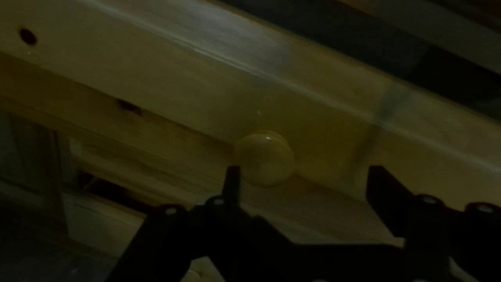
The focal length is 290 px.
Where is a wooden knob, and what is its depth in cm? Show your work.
Position in the image: (266, 159)
Opposite edges: (249, 135), (279, 183)
Apparent span = √((279 − 249)² + (183 − 135)²) = 57 px
Real span ≈ 4.3 cm
Distance = focal length × real span ÷ apparent span = 290 × 4.3 ÷ 57 = 21.9 cm
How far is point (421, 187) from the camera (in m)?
0.209
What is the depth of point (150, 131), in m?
0.233
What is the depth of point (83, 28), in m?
0.187
